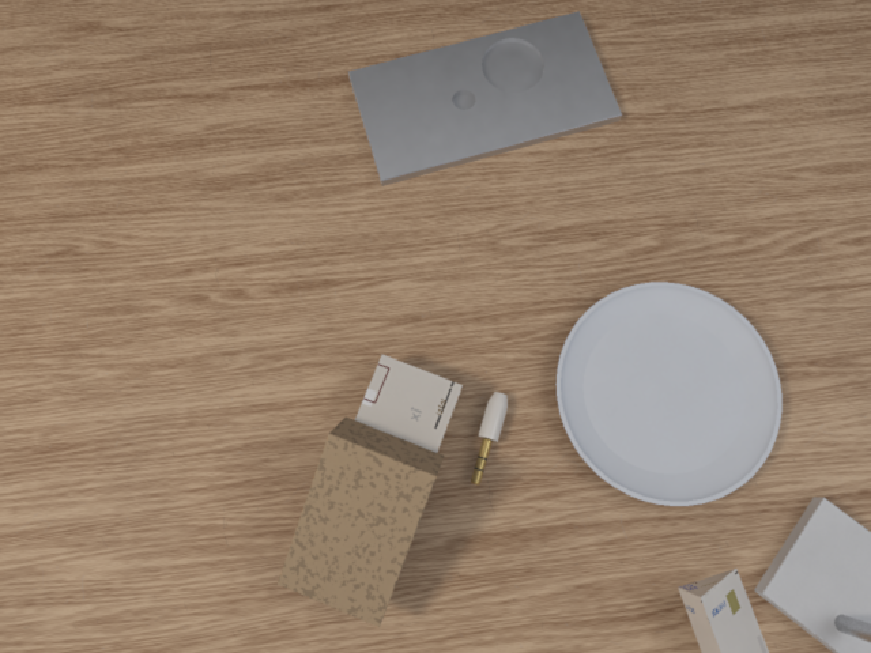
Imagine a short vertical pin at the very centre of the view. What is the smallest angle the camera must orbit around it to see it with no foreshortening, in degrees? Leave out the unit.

77

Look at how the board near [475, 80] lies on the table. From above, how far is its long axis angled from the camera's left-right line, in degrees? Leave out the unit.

17

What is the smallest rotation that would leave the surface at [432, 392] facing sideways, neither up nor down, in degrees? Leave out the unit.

90

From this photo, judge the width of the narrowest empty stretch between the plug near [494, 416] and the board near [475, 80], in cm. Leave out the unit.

17

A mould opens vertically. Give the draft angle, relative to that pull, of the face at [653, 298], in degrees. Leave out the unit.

64

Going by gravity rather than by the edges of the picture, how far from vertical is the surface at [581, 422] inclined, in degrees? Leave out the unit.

67

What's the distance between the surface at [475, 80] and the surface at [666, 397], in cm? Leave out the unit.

26

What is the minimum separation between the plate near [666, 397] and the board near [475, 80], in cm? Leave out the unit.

12

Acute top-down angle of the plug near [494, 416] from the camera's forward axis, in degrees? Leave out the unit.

18

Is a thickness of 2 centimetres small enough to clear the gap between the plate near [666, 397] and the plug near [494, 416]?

Yes.

